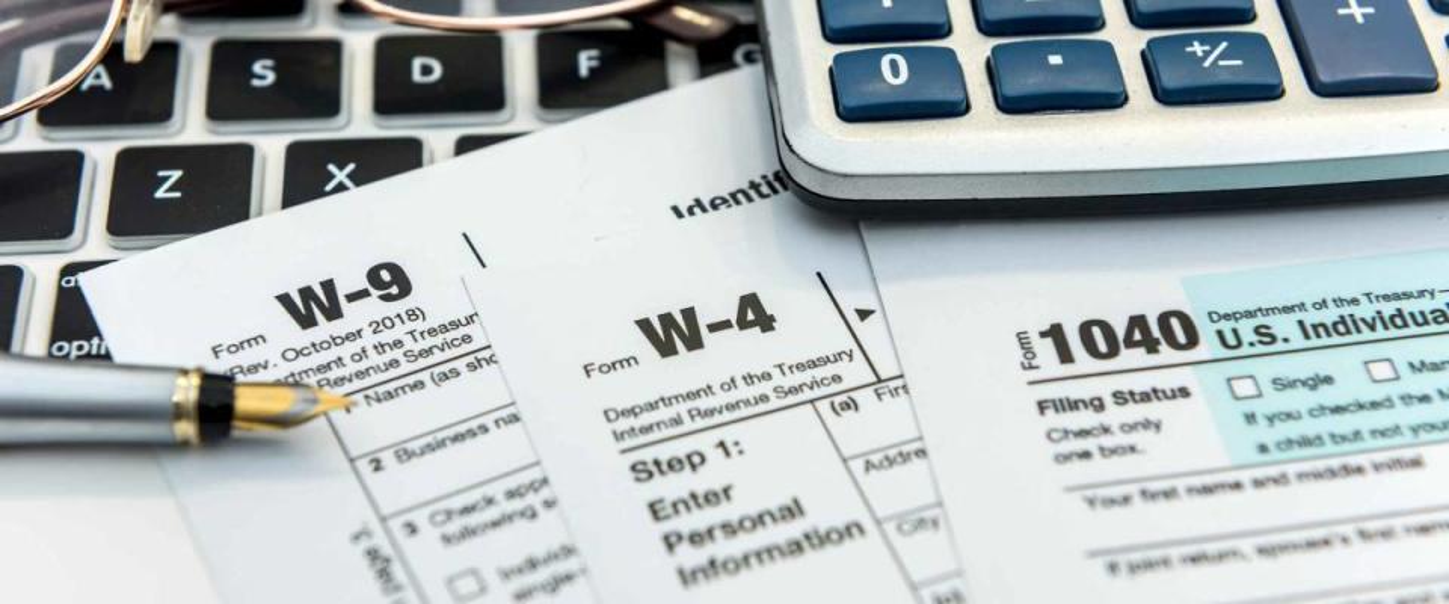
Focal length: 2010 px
Could you estimate how far the zero key on calculator near (898, 83) is from the camera?
8.9 in.
What is the real-world size of the blue calculator button near (1057, 76) at its longest?
0.6 in.
